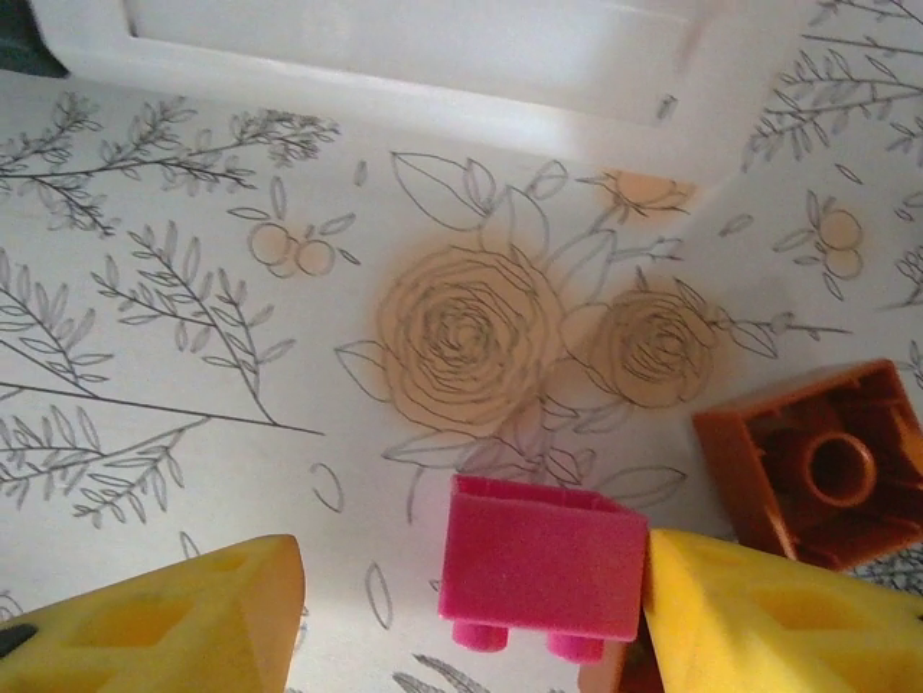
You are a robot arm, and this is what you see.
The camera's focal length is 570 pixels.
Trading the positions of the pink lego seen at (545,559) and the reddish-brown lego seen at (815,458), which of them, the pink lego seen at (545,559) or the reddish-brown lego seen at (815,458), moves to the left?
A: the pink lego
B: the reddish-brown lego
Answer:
B
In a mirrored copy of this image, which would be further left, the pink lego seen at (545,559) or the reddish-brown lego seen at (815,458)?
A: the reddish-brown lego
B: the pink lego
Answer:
A
